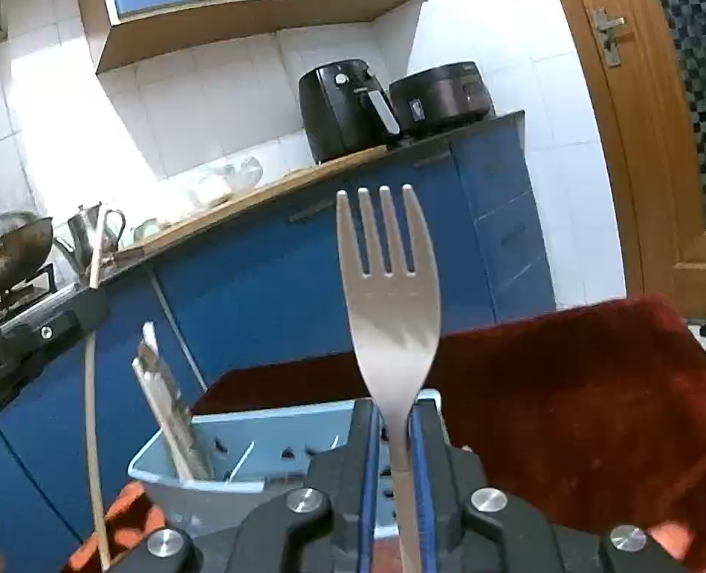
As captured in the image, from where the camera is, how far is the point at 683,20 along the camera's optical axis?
2.762 feet

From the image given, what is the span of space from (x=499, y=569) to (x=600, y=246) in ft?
5.083

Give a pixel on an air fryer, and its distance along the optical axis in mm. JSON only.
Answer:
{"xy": [345, 110], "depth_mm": 1199}

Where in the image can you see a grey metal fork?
(390, 303)

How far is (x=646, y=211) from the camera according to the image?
1189mm

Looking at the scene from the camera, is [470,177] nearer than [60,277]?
No

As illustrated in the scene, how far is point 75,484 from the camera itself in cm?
63.4

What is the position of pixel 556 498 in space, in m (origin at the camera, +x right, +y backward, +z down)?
(0.127, -0.245, 0.135)

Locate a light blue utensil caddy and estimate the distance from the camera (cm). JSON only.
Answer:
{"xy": [241, 451], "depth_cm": 27.8}

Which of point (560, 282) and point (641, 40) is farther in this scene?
point (560, 282)

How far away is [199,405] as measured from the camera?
1.827 ft

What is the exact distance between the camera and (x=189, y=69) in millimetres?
1217

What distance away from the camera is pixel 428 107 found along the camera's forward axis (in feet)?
4.351

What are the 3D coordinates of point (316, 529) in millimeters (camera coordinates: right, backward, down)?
(-8, -78, 46)

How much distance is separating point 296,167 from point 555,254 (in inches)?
37.74

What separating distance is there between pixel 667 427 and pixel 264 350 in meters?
0.736

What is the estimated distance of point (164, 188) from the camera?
1205 millimetres

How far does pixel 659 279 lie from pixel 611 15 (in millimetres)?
854

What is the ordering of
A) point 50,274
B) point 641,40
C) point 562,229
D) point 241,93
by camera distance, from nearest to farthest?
point 50,274
point 641,40
point 241,93
point 562,229

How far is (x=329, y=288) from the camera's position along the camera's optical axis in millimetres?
965
